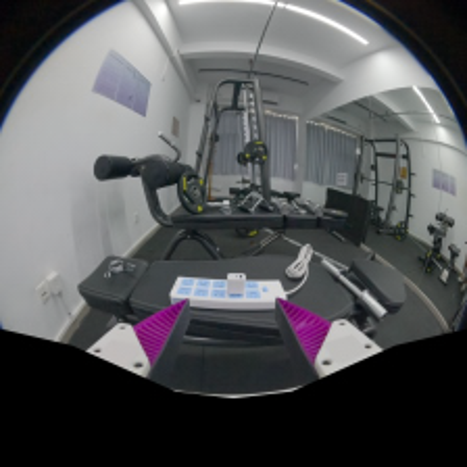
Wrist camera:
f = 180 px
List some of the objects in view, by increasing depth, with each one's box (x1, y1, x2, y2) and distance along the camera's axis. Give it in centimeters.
- white charger: [227, 273, 246, 294]; 42.7 cm
- white power strip: [169, 277, 286, 311]; 44.4 cm
- black weight bench: [79, 254, 404, 346]; 45.3 cm
- coiled white cable: [286, 244, 313, 296]; 57.7 cm
- black weight plate: [177, 173, 206, 215]; 100.9 cm
- black weight bench: [163, 206, 331, 261]; 102.1 cm
- black weight plate: [244, 140, 267, 165]; 213.2 cm
- black weight plate: [236, 227, 259, 238]; 235.9 cm
- wall poster: [336, 173, 348, 188]; 272.6 cm
- squat rack: [196, 77, 271, 204]; 377.1 cm
- gray curtain: [213, 113, 246, 175]; 403.4 cm
- gray curtain: [265, 115, 298, 179]; 416.5 cm
- gray curtain: [304, 123, 359, 190]; 435.3 cm

